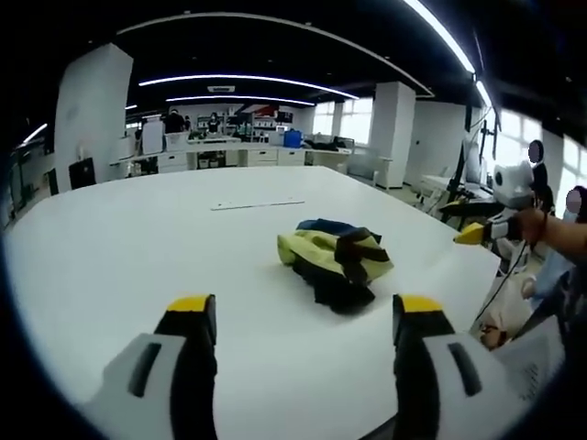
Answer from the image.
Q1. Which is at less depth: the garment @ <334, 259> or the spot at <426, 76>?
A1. The garment @ <334, 259> is closer to the camera.

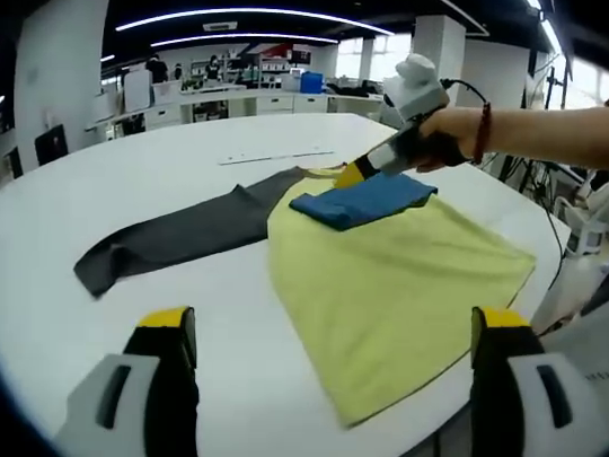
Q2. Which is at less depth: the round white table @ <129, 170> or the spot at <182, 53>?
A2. The round white table @ <129, 170> is closer to the camera.

